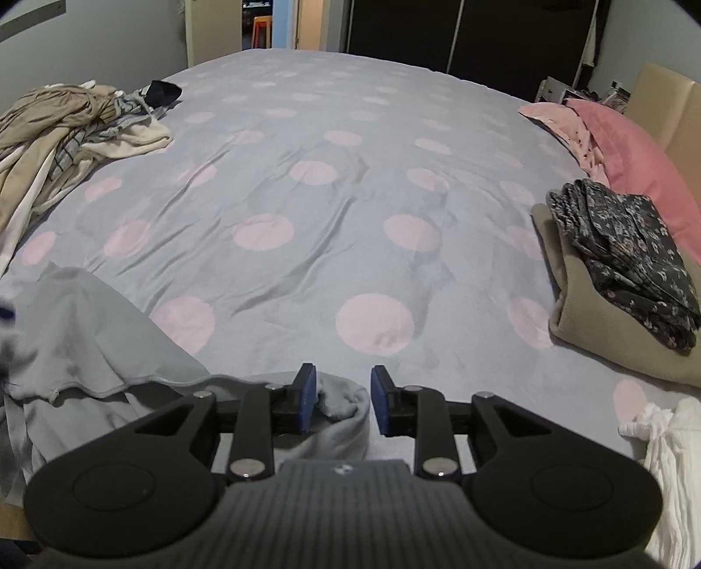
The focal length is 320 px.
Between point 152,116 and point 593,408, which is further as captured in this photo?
point 152,116

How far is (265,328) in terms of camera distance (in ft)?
0.932

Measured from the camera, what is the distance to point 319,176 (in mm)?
453

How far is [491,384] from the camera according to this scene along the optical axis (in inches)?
10.53

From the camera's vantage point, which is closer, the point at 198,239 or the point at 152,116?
the point at 198,239

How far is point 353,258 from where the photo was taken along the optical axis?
351mm

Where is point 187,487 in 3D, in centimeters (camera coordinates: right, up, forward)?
(-2.8, -3.5, 4.6)

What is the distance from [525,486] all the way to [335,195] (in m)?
0.414

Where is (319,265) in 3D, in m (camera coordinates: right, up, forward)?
(-0.025, 0.027, 0.338)

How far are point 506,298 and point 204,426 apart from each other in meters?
0.345

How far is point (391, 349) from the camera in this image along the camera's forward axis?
0.283 m

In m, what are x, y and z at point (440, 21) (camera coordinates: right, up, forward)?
(0.672, 1.879, 1.617)

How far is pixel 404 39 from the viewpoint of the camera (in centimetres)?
180.9

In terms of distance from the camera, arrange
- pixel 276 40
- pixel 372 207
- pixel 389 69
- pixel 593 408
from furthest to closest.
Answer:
pixel 276 40
pixel 389 69
pixel 372 207
pixel 593 408

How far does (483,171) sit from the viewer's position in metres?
0.540

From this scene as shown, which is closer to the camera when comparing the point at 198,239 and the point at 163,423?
the point at 163,423

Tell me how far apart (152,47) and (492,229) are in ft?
7.387

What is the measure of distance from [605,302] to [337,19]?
2.538m

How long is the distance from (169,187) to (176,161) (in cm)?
8.5

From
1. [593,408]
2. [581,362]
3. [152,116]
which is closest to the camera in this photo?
[593,408]

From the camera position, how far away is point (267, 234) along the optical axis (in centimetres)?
36.1

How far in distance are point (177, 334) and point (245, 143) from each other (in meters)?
0.382

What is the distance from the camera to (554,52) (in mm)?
1456
